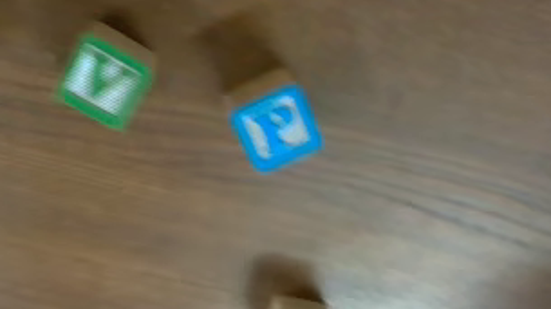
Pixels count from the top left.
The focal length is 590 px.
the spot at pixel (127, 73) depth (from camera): 9.1 inches
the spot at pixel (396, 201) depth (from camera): 12.1 inches
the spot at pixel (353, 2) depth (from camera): 10.5 inches
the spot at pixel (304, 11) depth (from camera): 10.5 inches
